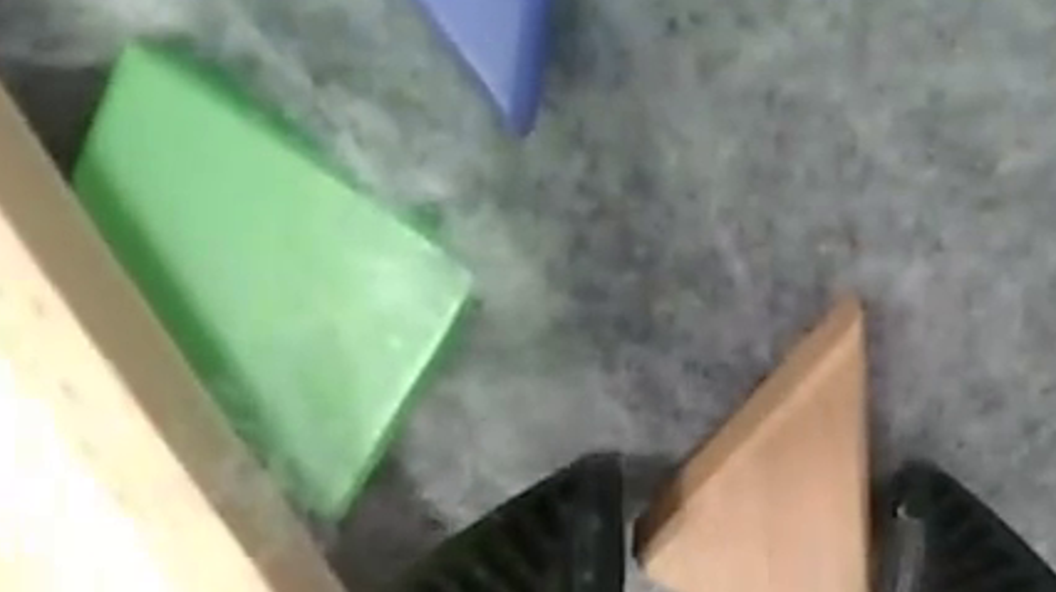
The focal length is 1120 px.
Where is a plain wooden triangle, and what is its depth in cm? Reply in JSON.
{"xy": [777, 518], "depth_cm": 11.4}
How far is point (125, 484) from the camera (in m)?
0.106
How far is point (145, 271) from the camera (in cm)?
10.4
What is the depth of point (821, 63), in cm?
10.0
